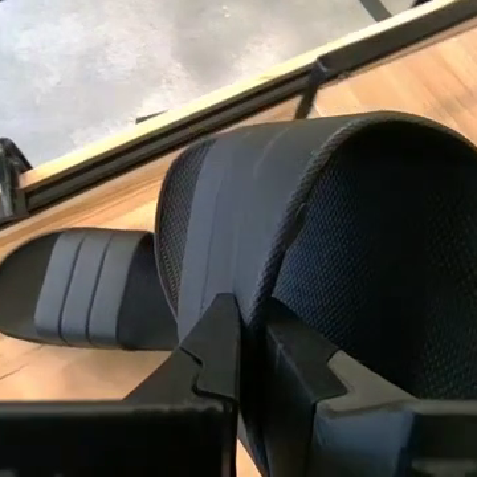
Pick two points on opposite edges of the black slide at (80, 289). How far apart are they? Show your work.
Physical size: about 9.3 cm
Edges: (78, 347), (83, 229)
Apparent size = sqrt((83 - 78)^2 + (347 - 229)^2) = 118 px
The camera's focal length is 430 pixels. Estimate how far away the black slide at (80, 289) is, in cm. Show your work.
Depth = focal length * physical size / apparent size = 430 * 9.3 / 118 = 33.9 cm
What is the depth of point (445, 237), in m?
0.137
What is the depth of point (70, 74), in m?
1.503
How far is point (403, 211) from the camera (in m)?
0.140
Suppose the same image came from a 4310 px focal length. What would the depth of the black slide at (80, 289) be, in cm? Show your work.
Depth = focal length * physical size / apparent size = 4310 * 9.3 / 118 = 339.7 cm
